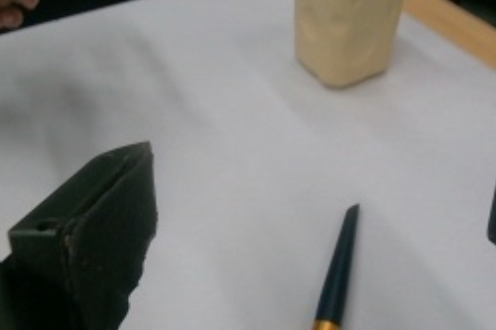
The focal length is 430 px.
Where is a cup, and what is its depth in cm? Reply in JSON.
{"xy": [348, 6], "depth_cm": 35.6}
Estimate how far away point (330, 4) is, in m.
0.359
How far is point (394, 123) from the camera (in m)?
0.398
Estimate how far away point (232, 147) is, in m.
0.380
